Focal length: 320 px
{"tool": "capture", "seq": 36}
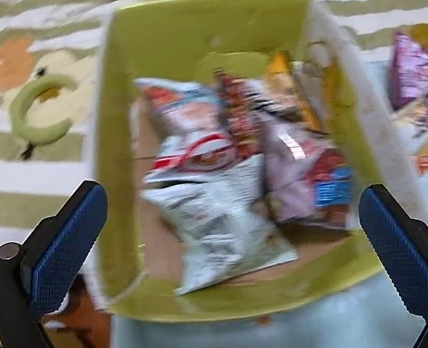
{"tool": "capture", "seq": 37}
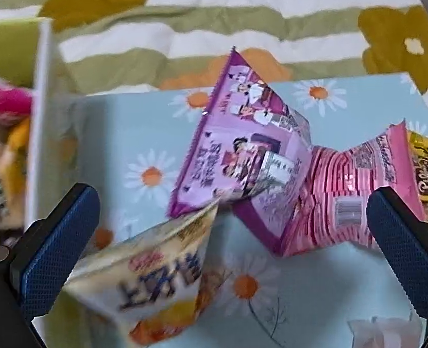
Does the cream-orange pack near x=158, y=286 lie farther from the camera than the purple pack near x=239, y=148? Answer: no
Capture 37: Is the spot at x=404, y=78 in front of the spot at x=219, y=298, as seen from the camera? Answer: no
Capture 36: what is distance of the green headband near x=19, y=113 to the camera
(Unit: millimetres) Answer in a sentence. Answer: I'd estimate 582 millimetres.
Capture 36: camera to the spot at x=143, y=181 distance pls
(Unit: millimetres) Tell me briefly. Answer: Roughly 330 millimetres from the viewpoint.
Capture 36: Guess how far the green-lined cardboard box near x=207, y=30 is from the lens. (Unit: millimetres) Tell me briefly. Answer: 332 millimetres, roughly.
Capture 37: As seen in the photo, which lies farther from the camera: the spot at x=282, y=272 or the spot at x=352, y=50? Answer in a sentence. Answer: It would be the spot at x=352, y=50.
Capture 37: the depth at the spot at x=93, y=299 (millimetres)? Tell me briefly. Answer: Roughly 178 millimetres from the viewpoint.
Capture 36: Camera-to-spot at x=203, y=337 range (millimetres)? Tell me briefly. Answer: Approximately 270 millimetres.
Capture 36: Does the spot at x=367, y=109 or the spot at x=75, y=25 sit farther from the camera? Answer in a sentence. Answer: The spot at x=75, y=25 is further.
